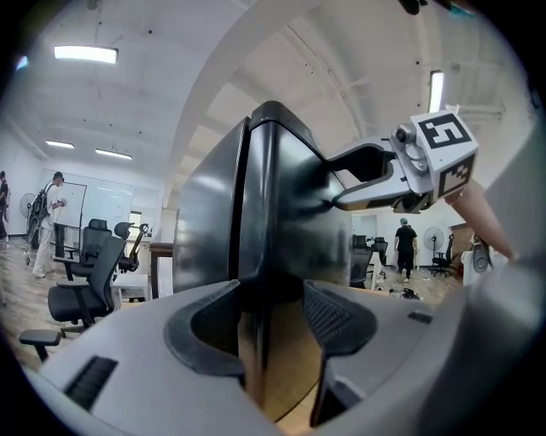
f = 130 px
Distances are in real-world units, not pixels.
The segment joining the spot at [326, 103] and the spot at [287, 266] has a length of 3189 mm.
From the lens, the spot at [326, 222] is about 147 mm away.
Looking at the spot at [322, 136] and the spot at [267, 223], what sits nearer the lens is the spot at [267, 223].
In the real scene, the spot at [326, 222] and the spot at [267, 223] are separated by 83 mm, point to point.
